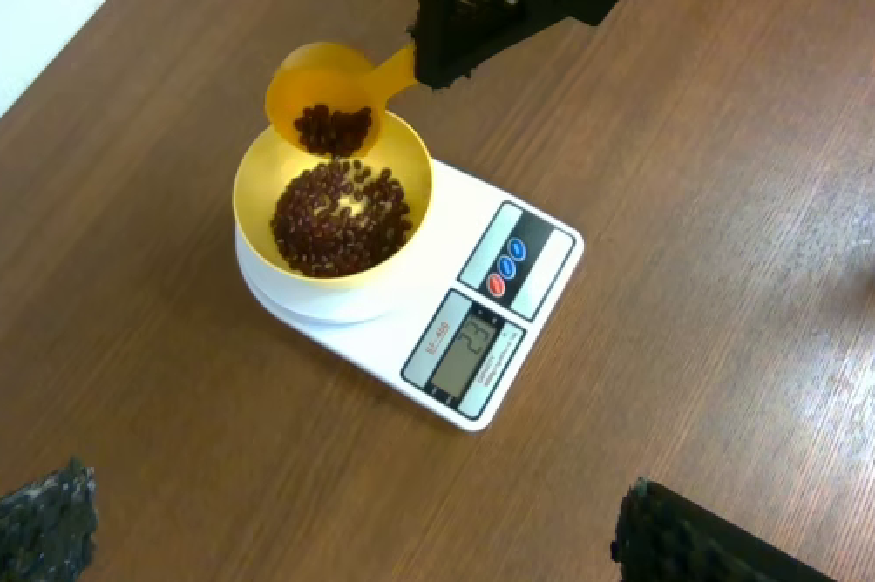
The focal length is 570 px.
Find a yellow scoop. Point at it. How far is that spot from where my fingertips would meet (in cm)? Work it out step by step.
Where the fingertips would meet: at (360, 508), depth ~ 9.5 cm
Yellow scoop: at (326, 74), depth ~ 28.2 cm
Ahead = object depth - fingertip depth = 28.2 - 9.5 = 18.7 cm
Right of the fingertips ~ -1.8 cm
Down from the fingertips ~ -15.0 cm
Straight-line distance = sqrt(ahead**2 + right**2 + down**2) = sqrt(18.7**2 + (-1.8)**2 + (-15.0)**2) = 24.0 cm
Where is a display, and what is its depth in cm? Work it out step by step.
Location: (471, 344)
Edges: (445, 389), (484, 321)
Size in pixels = sqrt((484 - 445)**2 + (389 - 321)**2) = 78 px
Actual size ~ 5.1 cm
Depth = focal length * actual size / size in pixels = 570 * 5.1 / 78 = 37.3 cm
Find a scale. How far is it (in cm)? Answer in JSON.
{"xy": [436, 330], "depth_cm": 36.0}
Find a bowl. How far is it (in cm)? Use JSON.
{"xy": [272, 161], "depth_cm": 36.0}
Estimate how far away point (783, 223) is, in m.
0.38
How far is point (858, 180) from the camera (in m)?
0.38
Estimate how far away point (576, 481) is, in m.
0.34
